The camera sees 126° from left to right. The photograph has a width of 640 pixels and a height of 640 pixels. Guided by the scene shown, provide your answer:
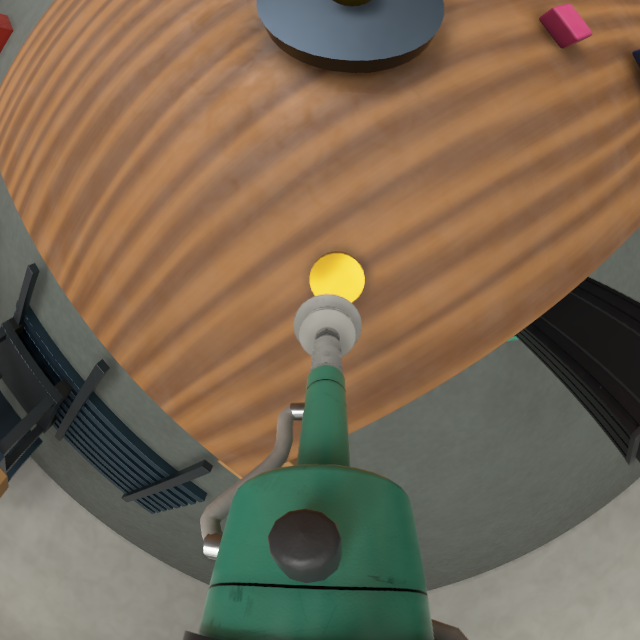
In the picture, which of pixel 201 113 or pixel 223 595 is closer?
pixel 223 595

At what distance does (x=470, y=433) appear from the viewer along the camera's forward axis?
1402 millimetres

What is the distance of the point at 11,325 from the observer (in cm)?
117.7

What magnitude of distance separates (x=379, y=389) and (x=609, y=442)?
9.365 ft

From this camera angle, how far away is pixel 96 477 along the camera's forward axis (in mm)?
2083

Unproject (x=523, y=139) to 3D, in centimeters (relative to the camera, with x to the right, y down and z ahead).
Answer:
(22.1, -19.6, 21.8)

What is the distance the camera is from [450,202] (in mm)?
258

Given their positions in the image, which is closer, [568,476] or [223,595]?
[223,595]

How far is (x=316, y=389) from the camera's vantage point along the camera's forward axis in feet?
0.38

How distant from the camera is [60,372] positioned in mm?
1397

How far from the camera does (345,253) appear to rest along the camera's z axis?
11.21 inches

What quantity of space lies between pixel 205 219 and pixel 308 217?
112mm

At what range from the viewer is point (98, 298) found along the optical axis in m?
0.33

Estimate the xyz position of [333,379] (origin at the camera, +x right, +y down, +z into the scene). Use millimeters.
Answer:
(6, 25, 122)

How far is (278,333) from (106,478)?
2.87 metres

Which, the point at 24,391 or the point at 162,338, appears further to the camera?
the point at 24,391

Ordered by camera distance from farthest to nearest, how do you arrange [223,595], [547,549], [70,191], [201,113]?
[547,549]
[70,191]
[201,113]
[223,595]

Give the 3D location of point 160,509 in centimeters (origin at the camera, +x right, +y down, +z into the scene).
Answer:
(-143.8, 170.9, 195.3)

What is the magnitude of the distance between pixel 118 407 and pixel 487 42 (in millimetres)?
2232

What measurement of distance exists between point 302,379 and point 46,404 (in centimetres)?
199.9

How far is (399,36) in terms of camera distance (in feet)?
0.54

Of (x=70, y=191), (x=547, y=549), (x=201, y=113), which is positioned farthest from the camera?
(x=547, y=549)

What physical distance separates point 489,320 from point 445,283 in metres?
0.08
